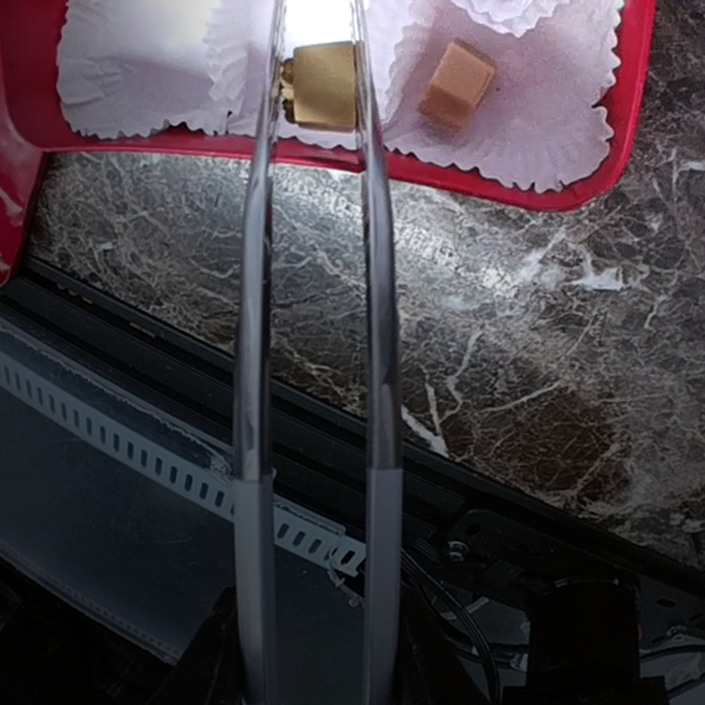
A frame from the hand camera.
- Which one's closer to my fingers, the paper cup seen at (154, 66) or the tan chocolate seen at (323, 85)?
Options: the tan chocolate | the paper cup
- the tan chocolate
